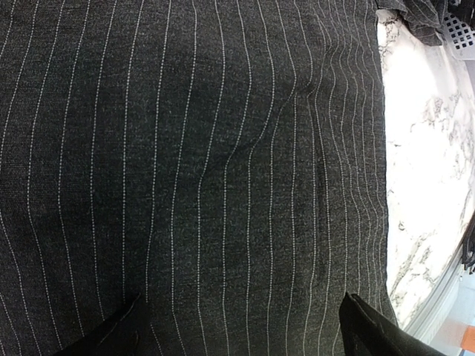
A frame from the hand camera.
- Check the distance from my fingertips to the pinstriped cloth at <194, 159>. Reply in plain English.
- It's 6.7 centimeters.
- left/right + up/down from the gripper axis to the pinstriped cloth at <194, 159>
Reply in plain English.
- Move the gripper 2.1 centimeters to the left and 5.3 centimeters up.
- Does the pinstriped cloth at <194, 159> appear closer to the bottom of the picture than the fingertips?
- No.
